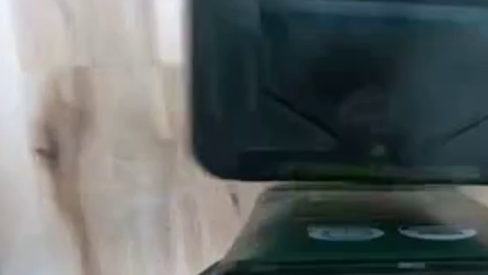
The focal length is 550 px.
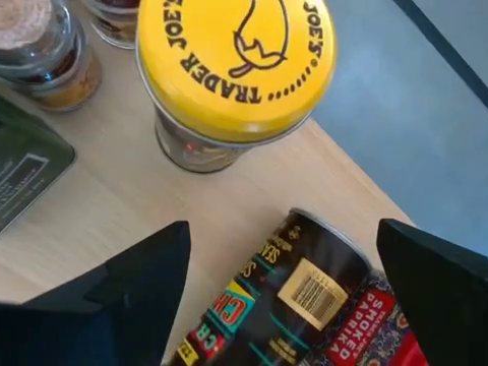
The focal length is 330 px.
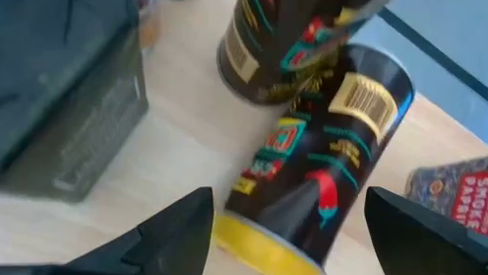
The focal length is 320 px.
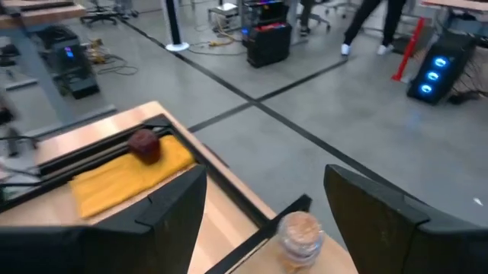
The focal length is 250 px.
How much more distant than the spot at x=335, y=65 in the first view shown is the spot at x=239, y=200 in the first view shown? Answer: 0.084 meters
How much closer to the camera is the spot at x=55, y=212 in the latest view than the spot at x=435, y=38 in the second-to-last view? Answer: 0.984 meters
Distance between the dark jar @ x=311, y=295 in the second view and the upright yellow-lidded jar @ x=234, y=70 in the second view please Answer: 0.106 meters
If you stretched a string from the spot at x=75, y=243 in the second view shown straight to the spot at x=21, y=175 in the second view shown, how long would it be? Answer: 0.050 meters
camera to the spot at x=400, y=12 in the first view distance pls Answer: 0.079 meters
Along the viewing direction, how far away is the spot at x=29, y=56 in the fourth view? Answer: 1.559 meters
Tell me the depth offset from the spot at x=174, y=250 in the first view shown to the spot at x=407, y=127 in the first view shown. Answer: -0.087 meters
